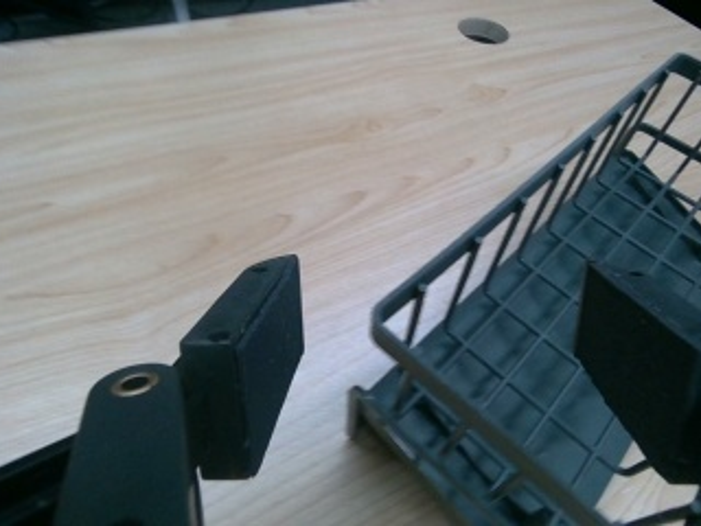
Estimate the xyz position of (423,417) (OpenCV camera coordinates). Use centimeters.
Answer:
(2.9, 6.0, 18.3)

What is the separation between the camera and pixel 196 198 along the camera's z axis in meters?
0.290

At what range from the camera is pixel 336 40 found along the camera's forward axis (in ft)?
1.345

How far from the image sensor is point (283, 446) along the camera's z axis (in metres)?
0.208

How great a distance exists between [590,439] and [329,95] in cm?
28.8

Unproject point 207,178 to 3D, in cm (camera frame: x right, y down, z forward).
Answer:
(-8.7, -5.2, 30.1)

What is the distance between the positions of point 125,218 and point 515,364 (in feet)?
0.730

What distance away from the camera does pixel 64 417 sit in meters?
0.210

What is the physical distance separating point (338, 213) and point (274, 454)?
141mm

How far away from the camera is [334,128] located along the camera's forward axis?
0.338 metres

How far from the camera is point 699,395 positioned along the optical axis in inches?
2.50

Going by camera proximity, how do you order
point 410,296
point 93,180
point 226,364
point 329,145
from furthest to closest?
point 329,145
point 93,180
point 410,296
point 226,364

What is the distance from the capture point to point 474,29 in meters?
0.440

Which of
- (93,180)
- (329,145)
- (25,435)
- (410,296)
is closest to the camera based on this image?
(410,296)

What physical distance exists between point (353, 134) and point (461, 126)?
0.082 meters

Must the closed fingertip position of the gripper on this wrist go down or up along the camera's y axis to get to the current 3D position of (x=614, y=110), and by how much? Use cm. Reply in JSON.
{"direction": "up", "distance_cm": 7.4}

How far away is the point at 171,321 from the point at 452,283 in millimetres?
143

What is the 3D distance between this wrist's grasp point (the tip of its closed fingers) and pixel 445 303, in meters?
0.137

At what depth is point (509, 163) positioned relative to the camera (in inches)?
12.85

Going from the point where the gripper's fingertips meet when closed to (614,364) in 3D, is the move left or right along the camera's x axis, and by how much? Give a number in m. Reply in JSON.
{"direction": "right", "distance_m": 0.029}

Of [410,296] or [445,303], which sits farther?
[445,303]

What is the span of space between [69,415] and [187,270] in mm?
84

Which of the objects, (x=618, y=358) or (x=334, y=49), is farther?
(x=334, y=49)

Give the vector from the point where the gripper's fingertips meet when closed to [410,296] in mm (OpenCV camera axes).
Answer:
(-2, 2, 27)

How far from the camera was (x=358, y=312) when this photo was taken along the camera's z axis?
0.816ft

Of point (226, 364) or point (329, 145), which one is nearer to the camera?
point (226, 364)

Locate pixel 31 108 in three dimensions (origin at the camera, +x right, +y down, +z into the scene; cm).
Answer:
(-20.8, -10.1, 33.0)
